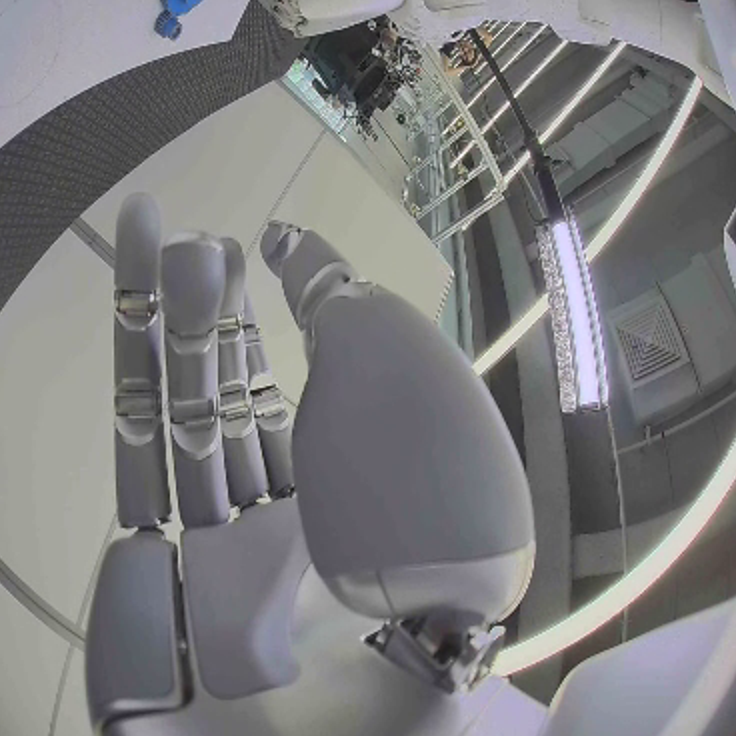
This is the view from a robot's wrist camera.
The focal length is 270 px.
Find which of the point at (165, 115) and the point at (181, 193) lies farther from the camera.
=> Looks like the point at (181, 193).
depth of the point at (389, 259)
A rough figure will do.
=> It's 124 centimeters away.
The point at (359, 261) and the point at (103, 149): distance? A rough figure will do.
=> The distance is about 107 centimeters.
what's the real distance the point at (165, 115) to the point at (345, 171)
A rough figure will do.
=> approx 104 centimeters
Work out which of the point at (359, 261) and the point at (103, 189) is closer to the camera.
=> The point at (103, 189).
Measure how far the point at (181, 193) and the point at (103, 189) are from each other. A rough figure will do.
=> roughly 86 centimeters
